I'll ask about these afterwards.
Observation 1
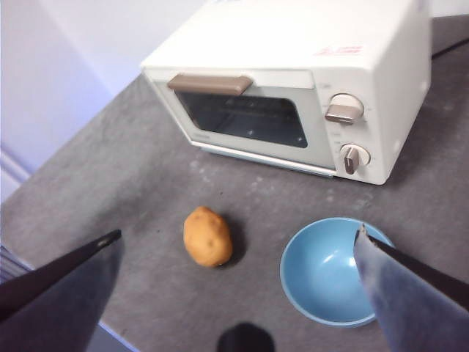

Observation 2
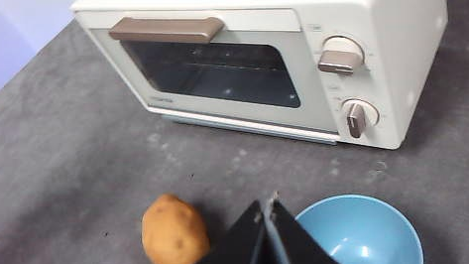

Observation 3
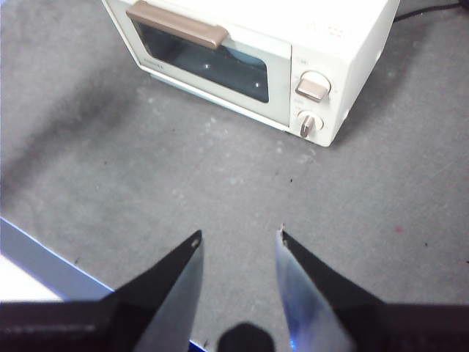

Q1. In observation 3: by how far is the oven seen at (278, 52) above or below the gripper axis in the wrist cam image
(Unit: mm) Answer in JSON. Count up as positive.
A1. {"up_mm": 66}

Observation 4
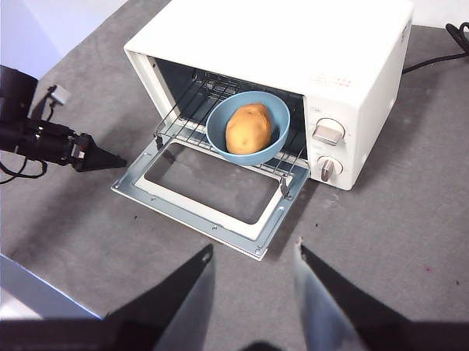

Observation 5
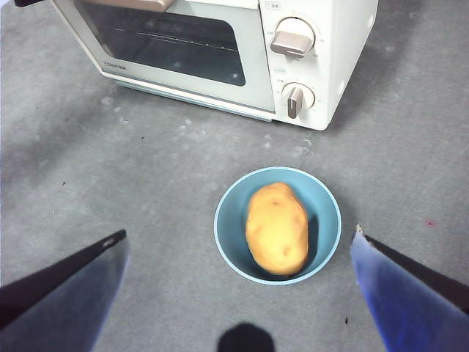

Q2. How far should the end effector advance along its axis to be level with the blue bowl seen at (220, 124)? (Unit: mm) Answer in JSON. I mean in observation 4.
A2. {"value_mm": 396}

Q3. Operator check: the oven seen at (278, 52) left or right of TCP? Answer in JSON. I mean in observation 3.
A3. {"value": "right"}

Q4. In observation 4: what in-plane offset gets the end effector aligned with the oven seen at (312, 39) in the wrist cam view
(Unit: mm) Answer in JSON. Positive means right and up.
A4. {"right_mm": 73, "up_mm": 84}

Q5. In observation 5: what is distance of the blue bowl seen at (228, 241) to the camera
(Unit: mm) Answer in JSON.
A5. {"value_mm": 330}

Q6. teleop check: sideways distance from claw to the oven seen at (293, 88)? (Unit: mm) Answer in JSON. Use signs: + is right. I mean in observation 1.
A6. {"right_mm": 61}

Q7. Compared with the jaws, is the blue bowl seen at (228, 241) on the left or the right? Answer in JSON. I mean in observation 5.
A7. {"value": "left"}

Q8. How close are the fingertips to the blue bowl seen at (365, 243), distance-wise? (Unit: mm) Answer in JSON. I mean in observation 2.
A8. {"value_mm": 303}

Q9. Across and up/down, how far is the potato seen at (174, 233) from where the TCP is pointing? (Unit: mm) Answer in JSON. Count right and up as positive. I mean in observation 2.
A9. {"right_mm": -88, "up_mm": -183}

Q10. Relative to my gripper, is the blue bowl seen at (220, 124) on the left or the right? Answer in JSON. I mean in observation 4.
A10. {"value": "left"}

